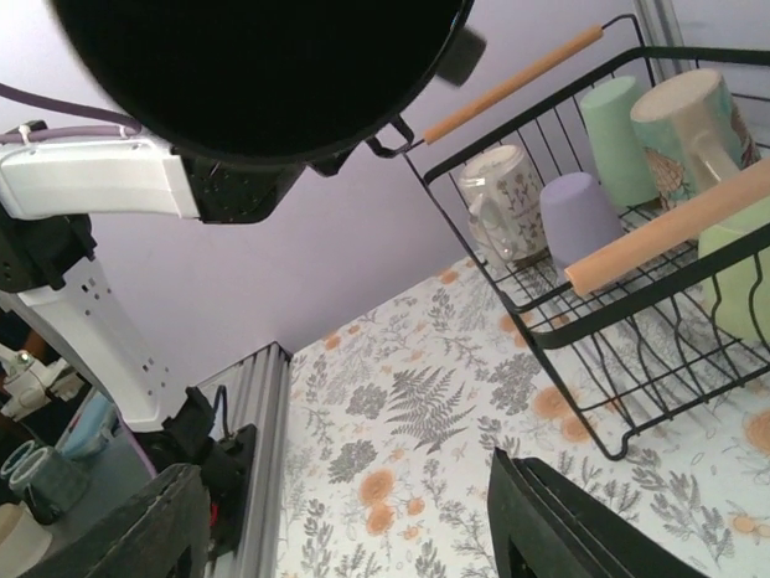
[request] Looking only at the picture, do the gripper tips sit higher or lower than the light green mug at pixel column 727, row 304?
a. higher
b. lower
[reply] b
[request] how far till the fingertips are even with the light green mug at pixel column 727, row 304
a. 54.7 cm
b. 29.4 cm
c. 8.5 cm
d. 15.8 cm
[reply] b
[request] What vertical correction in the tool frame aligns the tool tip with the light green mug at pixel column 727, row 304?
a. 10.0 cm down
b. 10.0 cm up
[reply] a
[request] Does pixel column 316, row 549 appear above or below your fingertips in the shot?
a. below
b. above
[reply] a
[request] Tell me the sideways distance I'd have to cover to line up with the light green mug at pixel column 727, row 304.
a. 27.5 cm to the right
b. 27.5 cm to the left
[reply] a
